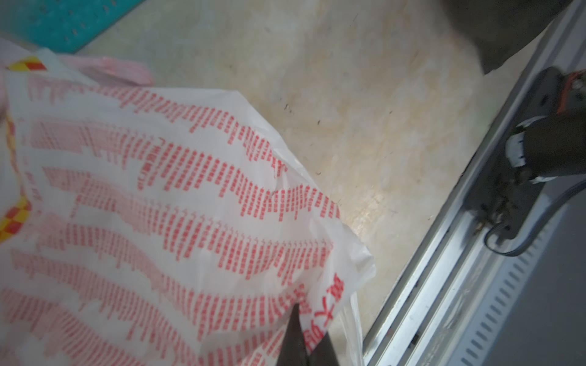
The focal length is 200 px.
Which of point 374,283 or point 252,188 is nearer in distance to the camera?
point 252,188

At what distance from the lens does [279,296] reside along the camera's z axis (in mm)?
92

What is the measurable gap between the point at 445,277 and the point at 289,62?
28.2 centimetres

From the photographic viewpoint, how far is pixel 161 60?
0.647 feet

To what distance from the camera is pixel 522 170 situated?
22.9 cm

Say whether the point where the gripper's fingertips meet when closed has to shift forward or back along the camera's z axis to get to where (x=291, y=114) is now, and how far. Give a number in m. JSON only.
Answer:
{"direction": "forward", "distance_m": 0.118}

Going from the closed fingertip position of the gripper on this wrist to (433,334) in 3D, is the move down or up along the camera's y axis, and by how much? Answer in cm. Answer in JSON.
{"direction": "down", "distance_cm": 10.0}

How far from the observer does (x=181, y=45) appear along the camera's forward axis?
0.200 metres

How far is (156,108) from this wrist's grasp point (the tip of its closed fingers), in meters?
0.120

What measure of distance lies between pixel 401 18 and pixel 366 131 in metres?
0.130

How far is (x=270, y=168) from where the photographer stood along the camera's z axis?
0.374 feet

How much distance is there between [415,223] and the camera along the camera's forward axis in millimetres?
231

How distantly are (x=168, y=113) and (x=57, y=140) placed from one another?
0.208ft

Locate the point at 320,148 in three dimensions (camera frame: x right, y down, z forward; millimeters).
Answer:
(24, -42, 217)

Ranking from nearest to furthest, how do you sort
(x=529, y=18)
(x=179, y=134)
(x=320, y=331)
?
(x=320, y=331) → (x=179, y=134) → (x=529, y=18)

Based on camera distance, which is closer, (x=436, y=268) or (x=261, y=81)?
(x=261, y=81)

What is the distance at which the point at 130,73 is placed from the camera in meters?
0.190

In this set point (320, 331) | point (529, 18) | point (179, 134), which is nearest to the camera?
point (320, 331)

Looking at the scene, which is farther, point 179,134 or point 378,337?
point 378,337

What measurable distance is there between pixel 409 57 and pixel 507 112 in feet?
0.440

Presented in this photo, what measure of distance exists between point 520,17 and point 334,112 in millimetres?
199

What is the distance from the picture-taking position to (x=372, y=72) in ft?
0.741

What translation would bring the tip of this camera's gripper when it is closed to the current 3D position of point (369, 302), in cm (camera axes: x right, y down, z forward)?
(7.6, 6.2, 12.7)

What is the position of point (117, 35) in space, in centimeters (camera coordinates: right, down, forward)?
(-17.0, -13.8, 19.3)

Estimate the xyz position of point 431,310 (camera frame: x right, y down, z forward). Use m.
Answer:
(0.150, 0.126, 0.232)

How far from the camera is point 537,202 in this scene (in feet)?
0.809

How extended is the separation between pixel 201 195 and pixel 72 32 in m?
0.206
